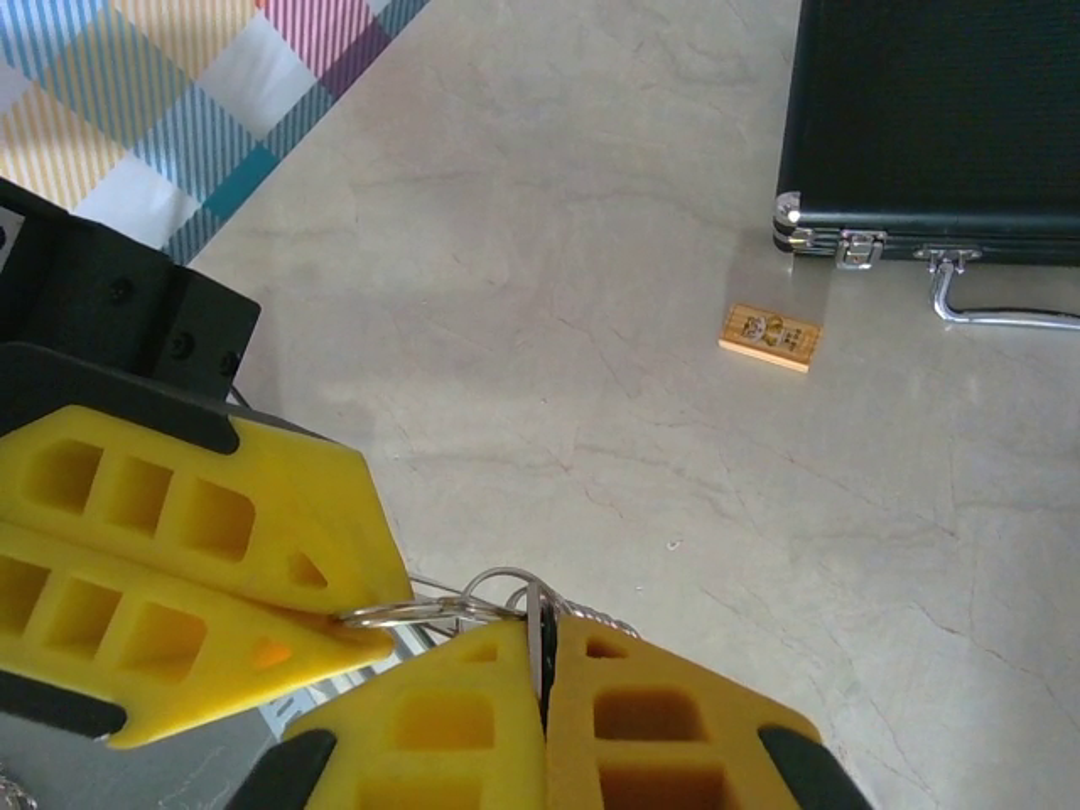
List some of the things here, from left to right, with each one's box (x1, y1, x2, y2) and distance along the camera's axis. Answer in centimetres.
1. colorful checkered cloth: [0, 0, 427, 263], 59.3 cm
2. small wooden block: [719, 304, 822, 373], 43.2 cm
3. black briefcase: [775, 0, 1080, 329], 38.3 cm

